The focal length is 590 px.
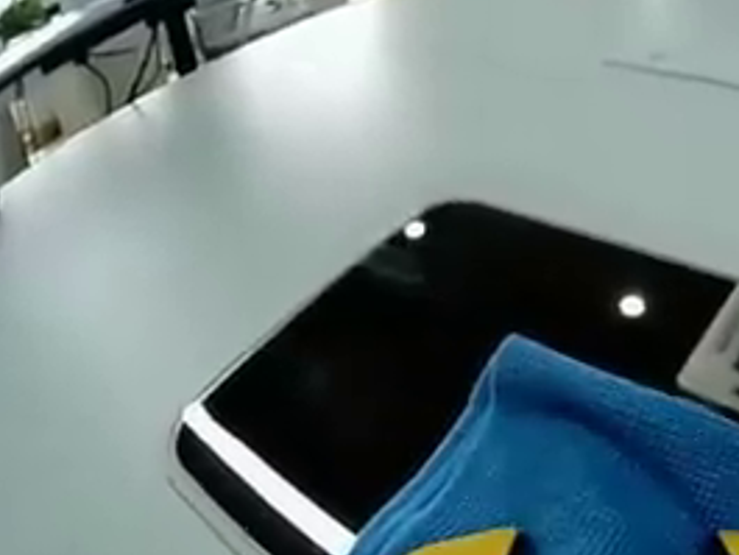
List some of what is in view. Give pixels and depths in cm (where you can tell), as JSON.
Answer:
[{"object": "folded blue cleaning cloth", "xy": [600, 528], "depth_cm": 10.5}, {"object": "mirror", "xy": [503, 344]}]

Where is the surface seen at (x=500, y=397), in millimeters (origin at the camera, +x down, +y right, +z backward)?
(29, 31, -139)

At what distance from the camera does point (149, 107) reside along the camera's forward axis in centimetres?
58.0

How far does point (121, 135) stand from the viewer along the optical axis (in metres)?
0.524

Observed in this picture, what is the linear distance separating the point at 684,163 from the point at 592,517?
211 mm

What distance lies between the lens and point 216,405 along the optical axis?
0.199m

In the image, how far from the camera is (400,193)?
289 mm

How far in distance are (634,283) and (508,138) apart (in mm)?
149

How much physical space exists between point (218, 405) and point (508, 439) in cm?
11.0

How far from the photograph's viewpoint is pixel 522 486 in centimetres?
12.0

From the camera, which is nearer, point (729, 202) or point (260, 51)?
point (729, 202)

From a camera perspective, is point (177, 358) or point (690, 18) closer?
point (177, 358)

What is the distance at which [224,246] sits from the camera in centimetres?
29.2

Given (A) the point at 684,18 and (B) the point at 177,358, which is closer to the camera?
(B) the point at 177,358

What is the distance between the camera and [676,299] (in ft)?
0.581

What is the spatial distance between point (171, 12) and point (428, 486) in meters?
0.821

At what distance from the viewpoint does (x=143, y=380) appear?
229mm

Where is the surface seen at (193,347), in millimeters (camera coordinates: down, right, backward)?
(27, -75, -236)
